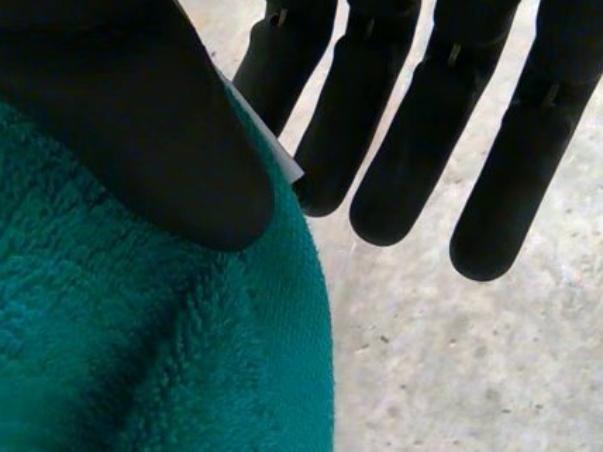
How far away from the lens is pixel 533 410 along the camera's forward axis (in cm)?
55.4

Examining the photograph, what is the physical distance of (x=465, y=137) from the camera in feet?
2.16

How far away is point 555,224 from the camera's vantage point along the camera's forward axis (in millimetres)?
598

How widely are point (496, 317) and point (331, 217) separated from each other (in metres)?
0.22

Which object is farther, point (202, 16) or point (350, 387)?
point (202, 16)

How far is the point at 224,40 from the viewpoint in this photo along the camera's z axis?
2.643 ft

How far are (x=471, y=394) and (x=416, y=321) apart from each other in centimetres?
9.7

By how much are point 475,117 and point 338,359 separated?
1.073 ft

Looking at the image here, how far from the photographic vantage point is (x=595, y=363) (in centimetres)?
54.9

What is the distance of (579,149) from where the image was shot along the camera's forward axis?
612 millimetres

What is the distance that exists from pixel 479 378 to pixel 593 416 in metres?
0.11

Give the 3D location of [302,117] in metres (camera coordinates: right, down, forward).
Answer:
(0.001, -0.139, 0.728)

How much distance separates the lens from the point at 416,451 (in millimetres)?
577

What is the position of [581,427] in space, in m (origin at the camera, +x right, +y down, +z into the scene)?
(0.280, 0.201, 0.537)

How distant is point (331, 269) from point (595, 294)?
286mm

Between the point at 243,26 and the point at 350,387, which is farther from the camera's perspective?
the point at 243,26

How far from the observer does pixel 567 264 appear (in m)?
0.58

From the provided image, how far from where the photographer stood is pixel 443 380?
0.59 metres

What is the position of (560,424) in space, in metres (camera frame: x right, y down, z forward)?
(0.261, 0.201, 0.543)

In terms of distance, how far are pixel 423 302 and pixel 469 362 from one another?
82 millimetres
